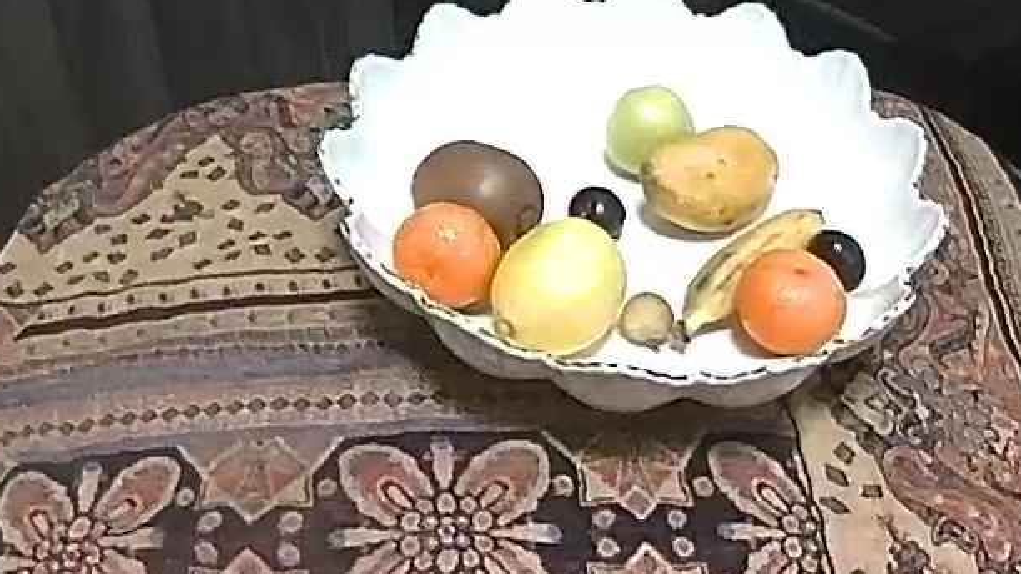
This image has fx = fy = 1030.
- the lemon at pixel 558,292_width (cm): 5.4
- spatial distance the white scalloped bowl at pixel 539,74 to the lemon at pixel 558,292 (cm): 17.9
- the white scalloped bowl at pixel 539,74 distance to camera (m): 0.536
